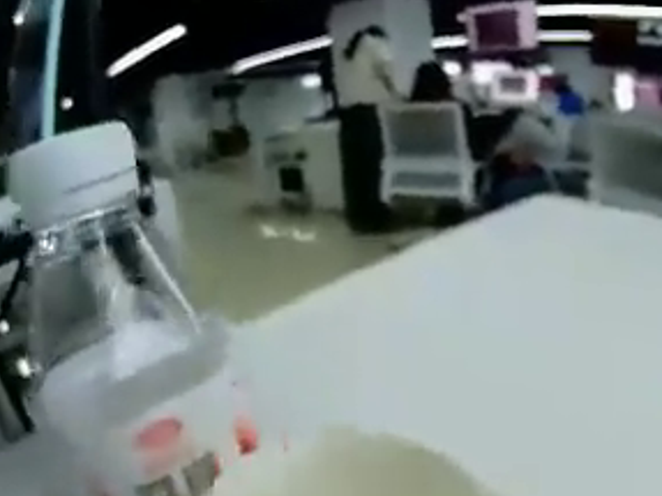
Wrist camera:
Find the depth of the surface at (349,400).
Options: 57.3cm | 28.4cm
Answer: 28.4cm
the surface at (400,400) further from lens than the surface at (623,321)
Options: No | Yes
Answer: No
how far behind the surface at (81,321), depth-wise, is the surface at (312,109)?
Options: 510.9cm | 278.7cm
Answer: 510.9cm
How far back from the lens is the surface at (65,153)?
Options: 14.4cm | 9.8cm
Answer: 9.8cm
